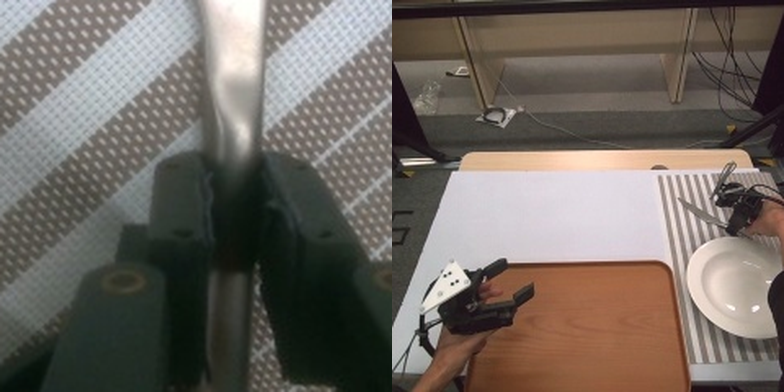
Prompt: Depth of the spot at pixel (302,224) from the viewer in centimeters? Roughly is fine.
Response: 8 centimeters

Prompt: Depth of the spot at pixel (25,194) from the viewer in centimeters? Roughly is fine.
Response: 11 centimeters

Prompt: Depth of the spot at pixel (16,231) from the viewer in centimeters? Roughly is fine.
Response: 11 centimeters

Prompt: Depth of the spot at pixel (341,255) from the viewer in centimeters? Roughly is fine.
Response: 7 centimeters

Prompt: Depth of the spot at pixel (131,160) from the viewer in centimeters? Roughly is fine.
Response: 11 centimeters

